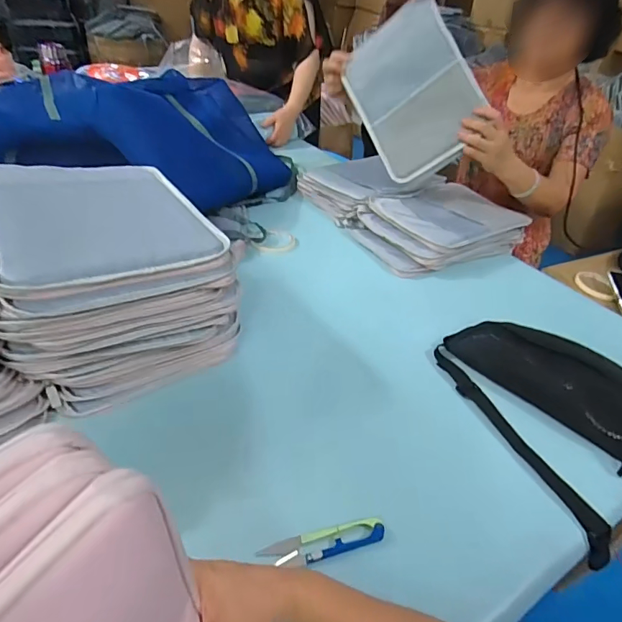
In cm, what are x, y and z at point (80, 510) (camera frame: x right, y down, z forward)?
(-10.3, 9.0, 20.0)

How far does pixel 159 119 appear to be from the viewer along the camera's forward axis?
2.645ft

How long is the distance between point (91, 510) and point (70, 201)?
440mm

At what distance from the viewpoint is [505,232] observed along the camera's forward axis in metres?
0.866

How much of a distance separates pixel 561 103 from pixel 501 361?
0.746m

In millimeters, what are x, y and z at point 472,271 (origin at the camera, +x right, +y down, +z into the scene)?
(309, -76, 826)

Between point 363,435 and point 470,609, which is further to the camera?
point 363,435

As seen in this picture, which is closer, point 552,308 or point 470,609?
point 470,609

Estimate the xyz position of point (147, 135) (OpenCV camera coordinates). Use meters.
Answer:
(-0.294, -0.316, 0.789)

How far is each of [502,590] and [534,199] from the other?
34.84 inches

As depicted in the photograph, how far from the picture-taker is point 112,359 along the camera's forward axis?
1.628ft

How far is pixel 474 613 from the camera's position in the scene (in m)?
0.389

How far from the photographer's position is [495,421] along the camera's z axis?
20.99 inches

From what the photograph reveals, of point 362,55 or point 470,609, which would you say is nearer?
point 470,609

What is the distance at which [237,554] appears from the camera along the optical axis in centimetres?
40.7

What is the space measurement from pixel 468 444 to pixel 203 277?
35.3cm

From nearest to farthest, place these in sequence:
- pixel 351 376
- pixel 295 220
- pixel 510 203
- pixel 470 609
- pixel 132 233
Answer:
pixel 470 609, pixel 132 233, pixel 351 376, pixel 295 220, pixel 510 203

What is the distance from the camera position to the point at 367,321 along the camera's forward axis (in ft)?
2.231

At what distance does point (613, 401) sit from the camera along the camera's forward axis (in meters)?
0.496

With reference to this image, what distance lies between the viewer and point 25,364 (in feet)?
1.467

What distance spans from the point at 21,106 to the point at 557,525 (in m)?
1.136

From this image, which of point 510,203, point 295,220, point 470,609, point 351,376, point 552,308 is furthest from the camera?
point 510,203

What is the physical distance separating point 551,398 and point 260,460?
370 millimetres
